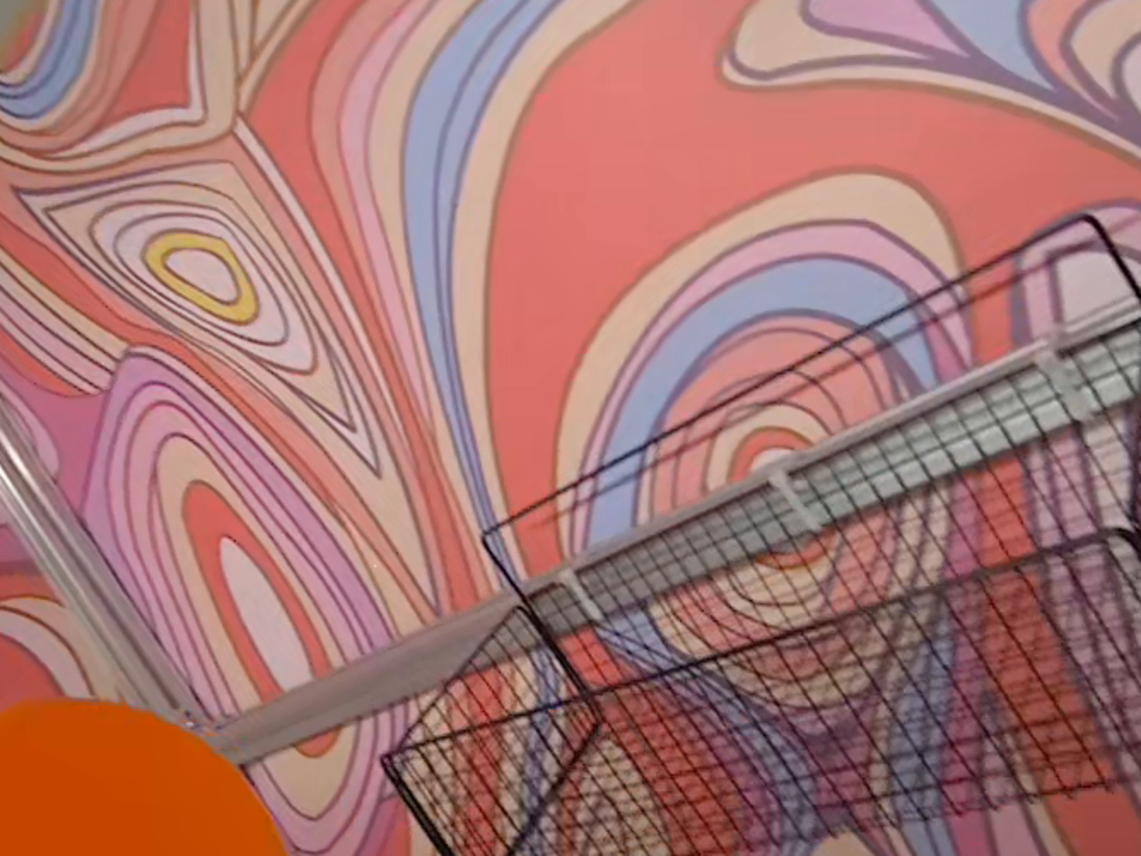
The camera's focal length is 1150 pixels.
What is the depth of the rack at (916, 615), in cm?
62.9
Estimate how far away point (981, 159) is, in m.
0.509
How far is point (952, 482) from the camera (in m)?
0.566
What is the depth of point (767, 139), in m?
0.558
